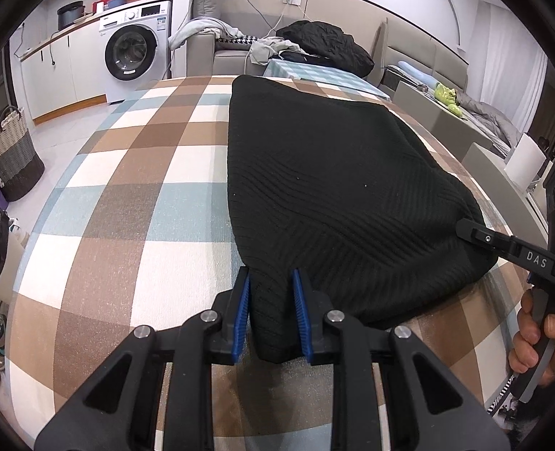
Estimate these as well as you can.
What distance is the surface at x=236, y=168 from the camera at? Give it in cm. Leave out the unit.
18.8
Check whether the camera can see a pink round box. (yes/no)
no
Is the black knit at x=333, y=191 out past 30 centimeters from the camera? (yes/no)
no
From where this photo was taken, how far away is the surface at x=284, y=246? Give it in cm. Leave out the unit.
15.4
